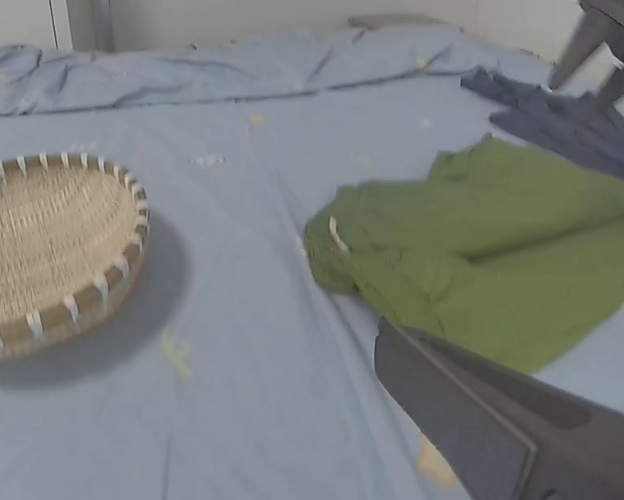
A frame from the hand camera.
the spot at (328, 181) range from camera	58.9 cm
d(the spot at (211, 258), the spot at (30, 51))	94.3 cm
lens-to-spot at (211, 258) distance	44.0 cm
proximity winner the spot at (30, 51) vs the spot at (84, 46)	the spot at (30, 51)
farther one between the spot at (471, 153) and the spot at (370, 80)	the spot at (370, 80)
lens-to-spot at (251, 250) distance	45.7 cm
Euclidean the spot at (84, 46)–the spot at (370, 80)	107.9 cm
